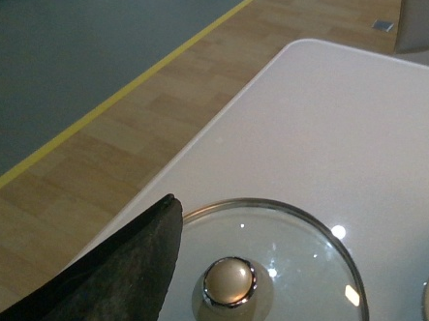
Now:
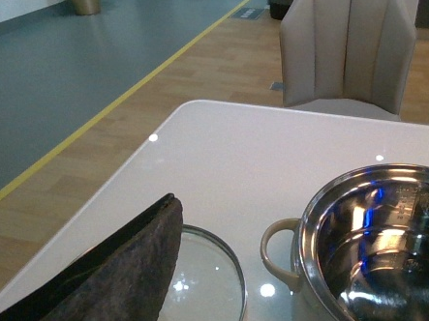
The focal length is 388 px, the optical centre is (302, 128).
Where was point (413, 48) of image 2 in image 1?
out of view
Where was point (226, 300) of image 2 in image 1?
[339, 319]
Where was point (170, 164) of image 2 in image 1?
[276, 117]
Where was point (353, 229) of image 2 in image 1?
out of view
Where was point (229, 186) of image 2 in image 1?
[344, 156]
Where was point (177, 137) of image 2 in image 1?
[285, 83]
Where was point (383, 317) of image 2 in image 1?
out of view
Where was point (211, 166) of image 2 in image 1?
[323, 126]
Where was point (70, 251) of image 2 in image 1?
hidden
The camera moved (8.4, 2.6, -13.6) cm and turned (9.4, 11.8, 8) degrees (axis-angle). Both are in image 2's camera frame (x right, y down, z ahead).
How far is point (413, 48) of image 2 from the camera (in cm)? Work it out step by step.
In image 1: out of view, so can't triangulate
Depth ~ 128.6 cm
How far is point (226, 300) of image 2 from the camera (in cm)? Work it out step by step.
In image 1: (339, 319)
Lens distortion: small
With the camera's turn undone = (339, 319) rotated by (-9.4, -11.8, -8) degrees = (292, 402)
Disparity in y = 402 - 300 = 102 px
Pixels from centre = 402 - 128 = 274 px
Depth = (focal length * move down - pixels from centre * move ahead) / disparity = (388 * 2.6 - 274 * (-13.6)) / 102 = (1008.8 - (-3726.4)) / 102 = 4735.2 / 102 = 46.4 cm
